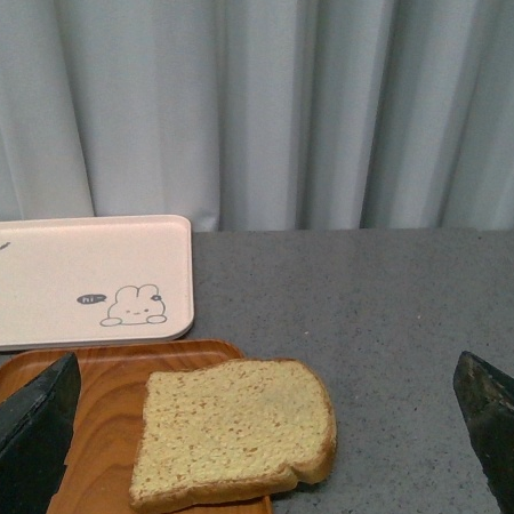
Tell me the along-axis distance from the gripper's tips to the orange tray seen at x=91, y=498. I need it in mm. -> 111
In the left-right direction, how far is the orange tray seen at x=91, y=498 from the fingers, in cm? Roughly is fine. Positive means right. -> -10
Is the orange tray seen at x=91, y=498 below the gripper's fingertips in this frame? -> yes
